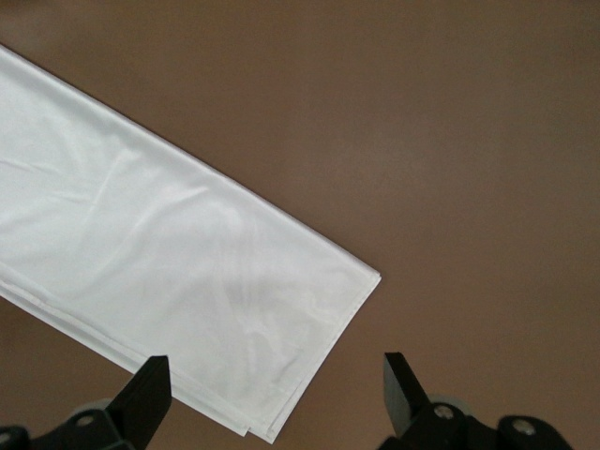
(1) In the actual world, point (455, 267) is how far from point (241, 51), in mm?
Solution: 477 millimeters.
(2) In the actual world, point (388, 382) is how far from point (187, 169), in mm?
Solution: 504 millimeters.
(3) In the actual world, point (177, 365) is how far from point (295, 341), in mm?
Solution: 200 millimeters.
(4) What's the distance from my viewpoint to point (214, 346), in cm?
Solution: 59 centimeters.
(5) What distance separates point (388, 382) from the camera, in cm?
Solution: 14 centimeters.
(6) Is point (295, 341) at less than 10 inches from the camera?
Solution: No.
